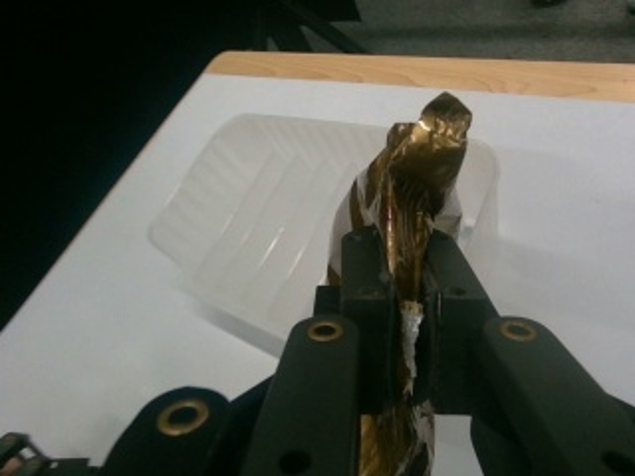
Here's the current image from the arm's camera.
Compared with the spot at pixel (235, 80), is the gold foil packet at (417, 183) closer to the camera? Yes or no?
Yes.
The spot at pixel (16, 425): how much farther than the spot at pixel (592, 195)? No need to be exact. Answer in a sentence.
Relative to the camera, the spot at pixel (16, 425) is deeper than the spot at pixel (592, 195) by 15 centimetres.
which one closer to camera, the spot at pixel (253, 344) or the spot at pixel (612, 34)? Answer in a sentence.
Measured from the camera, the closer of the spot at pixel (253, 344) and the spot at pixel (612, 34) is the spot at pixel (253, 344).
Find the distance between the spot at pixel (455, 48) and the camera. No need to be exact. Answer in a sentence.
The camera sees the spot at pixel (455, 48) at a depth of 134 centimetres.
The spot at pixel (542, 112) is how far from the camera? No need to be exact. Answer in a sentence.
The camera is separated from the spot at pixel (542, 112) by 33 centimetres.
